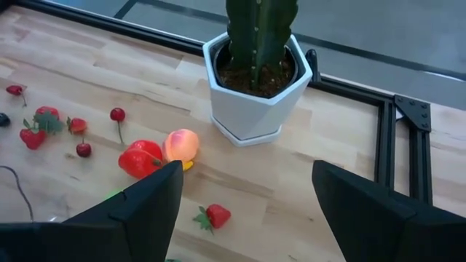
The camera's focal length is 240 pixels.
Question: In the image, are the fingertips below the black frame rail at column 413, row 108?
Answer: Yes.

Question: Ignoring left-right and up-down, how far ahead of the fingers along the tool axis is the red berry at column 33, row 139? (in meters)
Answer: Close to 0.253 meters.

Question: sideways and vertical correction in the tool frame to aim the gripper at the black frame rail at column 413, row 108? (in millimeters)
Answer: Go 316 millimeters right and 60 millimeters down.

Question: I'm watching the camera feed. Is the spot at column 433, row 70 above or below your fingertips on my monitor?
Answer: The spot at column 433, row 70 appears above the fingertips in the 2D image.

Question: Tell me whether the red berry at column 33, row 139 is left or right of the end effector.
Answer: Left, no doubt.

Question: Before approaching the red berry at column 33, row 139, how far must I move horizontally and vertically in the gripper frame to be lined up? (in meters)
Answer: The gripper should go 0.332 meters left and 0.094 meters down.

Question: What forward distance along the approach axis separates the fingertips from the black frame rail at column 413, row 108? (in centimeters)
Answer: Close to 31.4 centimeters.

